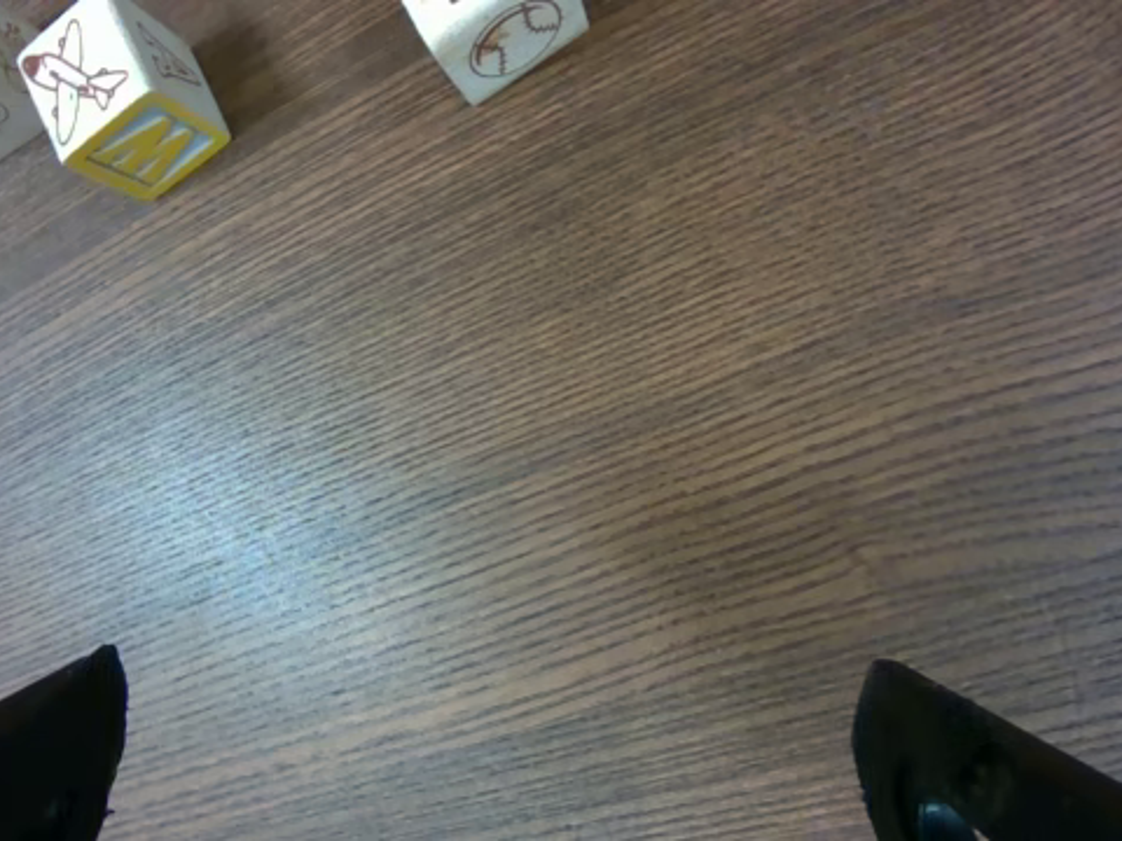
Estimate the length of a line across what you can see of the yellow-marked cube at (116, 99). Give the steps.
True size ≈ 4.1 cm
Edge pixels: (54, 146), (187, 47)
Size in the image = √((187 - 54)² + (146 - 47)²) = 166 px
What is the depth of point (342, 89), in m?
0.18
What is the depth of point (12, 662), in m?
0.21
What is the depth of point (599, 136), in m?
0.17
